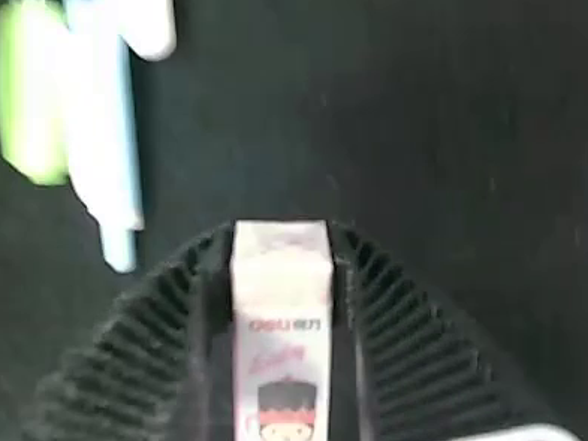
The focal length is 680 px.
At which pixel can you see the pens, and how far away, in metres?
(78, 2), 0.155 metres

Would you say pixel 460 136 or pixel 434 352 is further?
pixel 460 136

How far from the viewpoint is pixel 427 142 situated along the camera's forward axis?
0.179 m

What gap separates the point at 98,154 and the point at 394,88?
0.077m

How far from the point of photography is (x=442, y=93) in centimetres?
17.8

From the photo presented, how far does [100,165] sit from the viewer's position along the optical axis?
16.3 centimetres

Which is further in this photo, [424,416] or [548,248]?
[548,248]

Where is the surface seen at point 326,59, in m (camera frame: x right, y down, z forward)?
(0.009, -0.042, 0.174)

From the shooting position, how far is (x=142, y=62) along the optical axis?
0.558 feet

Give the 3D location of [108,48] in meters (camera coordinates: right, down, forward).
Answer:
(-0.044, -0.040, 0.159)

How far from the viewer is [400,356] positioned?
0.099m

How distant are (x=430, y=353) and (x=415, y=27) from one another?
105mm

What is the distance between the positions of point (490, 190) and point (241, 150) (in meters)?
0.068

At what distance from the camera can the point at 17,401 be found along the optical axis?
179 millimetres

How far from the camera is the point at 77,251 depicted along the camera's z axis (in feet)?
0.575

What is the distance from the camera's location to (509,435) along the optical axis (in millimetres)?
82

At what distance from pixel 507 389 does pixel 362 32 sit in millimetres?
110
